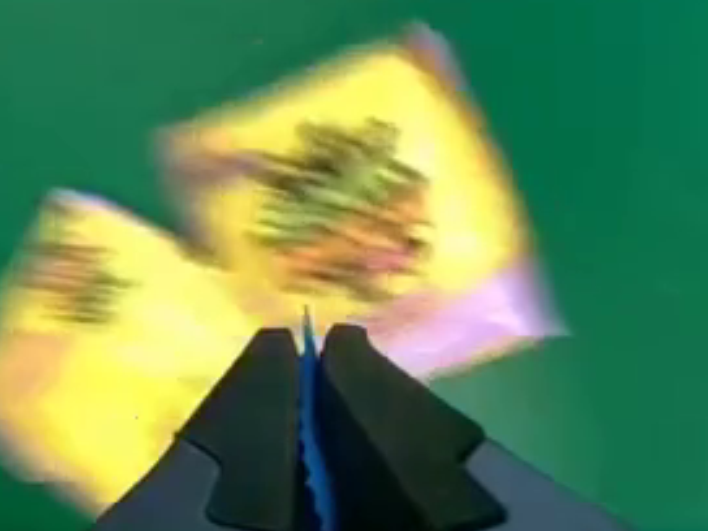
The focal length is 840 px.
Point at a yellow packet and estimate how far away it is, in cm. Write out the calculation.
Pixel: (339, 178)
Edges: (296, 79), (427, 374)
Span in pixels = √((427 - 296)² + (374 - 79)²) = 323 px
Actual span ≈ 7.6 cm
Depth = focal length · actual span / span in pixels = 840 · 7.6 / 323 = 19.8 cm
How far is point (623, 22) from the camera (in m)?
0.182
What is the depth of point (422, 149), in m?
0.188
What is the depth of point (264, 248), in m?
0.198
